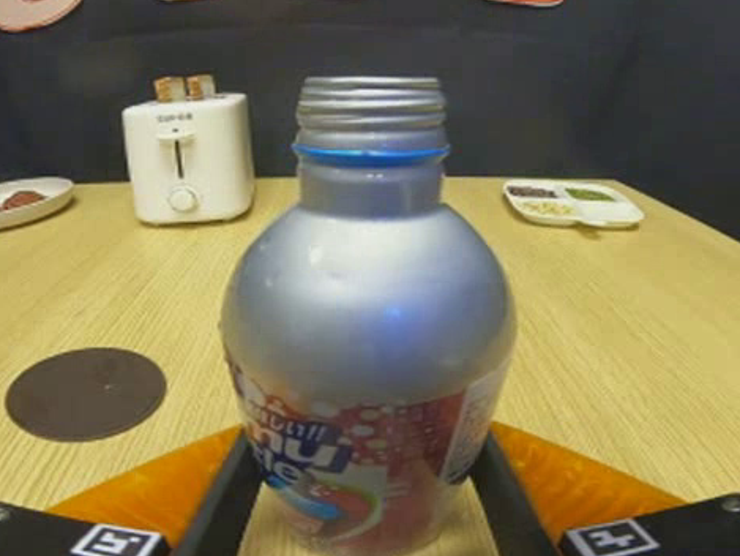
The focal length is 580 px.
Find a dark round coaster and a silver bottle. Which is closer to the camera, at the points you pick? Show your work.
Dark round coaster: at (85, 394), depth ≈ 22.2 cm
Silver bottle: at (368, 327), depth ≈ 9.5 cm
Depths: 9.5 < 22.2
Closer to the camera: silver bottle
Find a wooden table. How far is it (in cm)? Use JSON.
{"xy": [715, 359], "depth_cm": 26.9}
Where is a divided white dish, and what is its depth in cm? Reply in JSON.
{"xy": [573, 204], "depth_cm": 53.5}
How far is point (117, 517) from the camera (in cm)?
8.9
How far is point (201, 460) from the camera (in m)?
0.125
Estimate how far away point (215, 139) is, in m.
0.459
